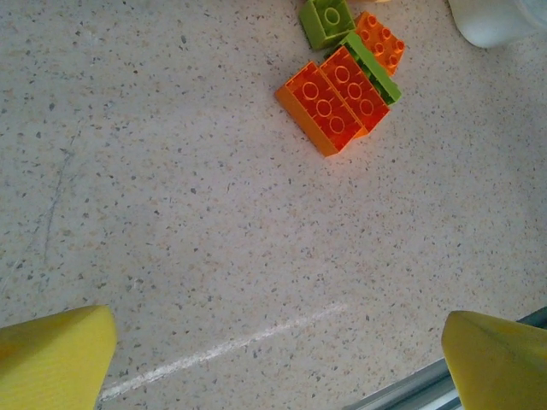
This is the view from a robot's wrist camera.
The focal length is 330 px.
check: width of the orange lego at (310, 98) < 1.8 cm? No.
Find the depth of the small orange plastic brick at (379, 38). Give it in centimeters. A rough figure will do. The small orange plastic brick at (379, 38) lies at roughly 27 cm from the camera.
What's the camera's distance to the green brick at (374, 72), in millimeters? The distance from the camera to the green brick at (374, 72) is 252 mm.
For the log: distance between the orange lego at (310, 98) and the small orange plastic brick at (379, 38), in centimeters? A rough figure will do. A straight line from the orange lego at (310, 98) to the small orange plastic brick at (379, 38) would be 9 cm long.
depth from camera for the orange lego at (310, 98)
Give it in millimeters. The orange lego at (310, 98) appears at a camera distance of 240 mm.
